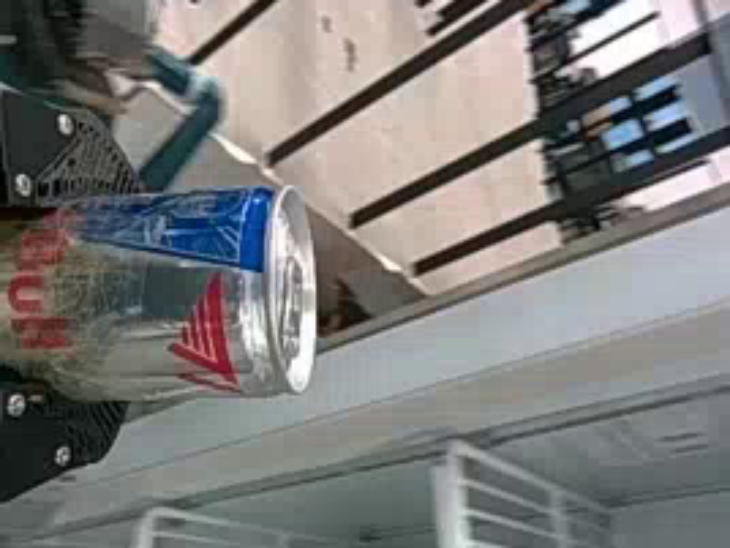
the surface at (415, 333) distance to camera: 312 millimeters
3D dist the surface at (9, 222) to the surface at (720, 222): 249 millimeters
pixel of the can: (175, 276)
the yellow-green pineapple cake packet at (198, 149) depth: Not visible
